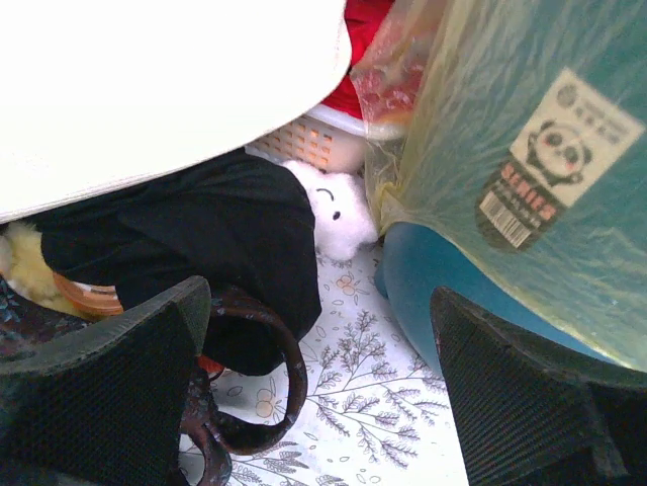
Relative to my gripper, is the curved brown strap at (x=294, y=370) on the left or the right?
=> Left
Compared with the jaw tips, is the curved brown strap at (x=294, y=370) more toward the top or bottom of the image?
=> Bottom
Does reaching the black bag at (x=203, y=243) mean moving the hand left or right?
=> Left
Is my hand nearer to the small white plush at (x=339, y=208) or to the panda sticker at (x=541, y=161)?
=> The panda sticker
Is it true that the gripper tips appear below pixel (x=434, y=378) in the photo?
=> No
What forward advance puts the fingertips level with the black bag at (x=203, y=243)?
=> About 5.5 centimeters
